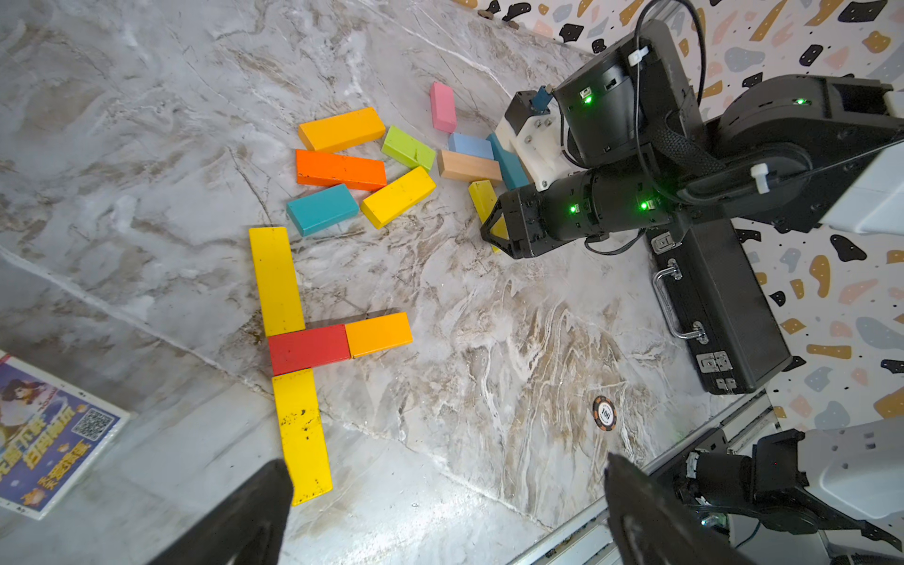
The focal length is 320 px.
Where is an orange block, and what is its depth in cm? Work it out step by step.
Location: (325, 169)
Edge pixels: (297, 166), (386, 175)
Size in the image = √((386 - 297)² + (175 - 166)²) = 89 px
True size ≈ 8.8 cm
Distance from the camera = focal length · true size / size in the image = 320 · 8.8 / 89 = 31.6 cm
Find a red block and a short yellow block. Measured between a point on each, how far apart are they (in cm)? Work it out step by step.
Red block: pixel (309, 348), depth ≈ 26.5 cm
Short yellow block: pixel (340, 132), depth ≈ 33.8 cm
Offset across the image ≈ 20.4 cm
Depth offset = 33.8 - 26.5 = 7.3 cm
Total distance = √(offset across the image² + depth offset²) = √(20.4² + 7.3²) = 21.7 cm
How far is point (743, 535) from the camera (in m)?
0.453
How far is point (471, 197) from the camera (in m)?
0.407
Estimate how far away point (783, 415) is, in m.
0.577
